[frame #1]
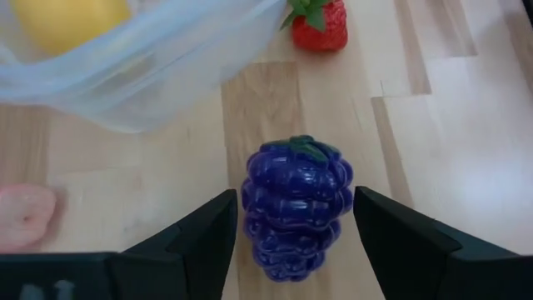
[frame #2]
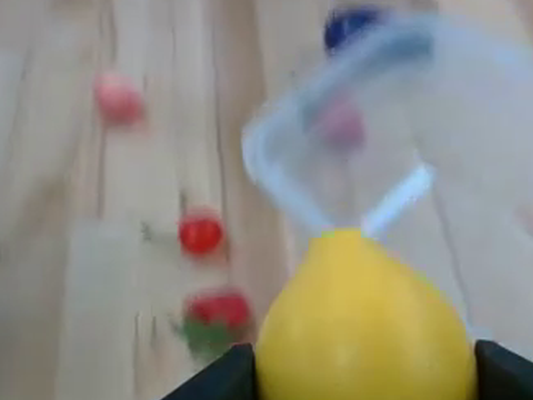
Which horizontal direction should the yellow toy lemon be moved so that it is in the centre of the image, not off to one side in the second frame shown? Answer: Left
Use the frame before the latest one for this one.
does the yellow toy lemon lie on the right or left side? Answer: Left
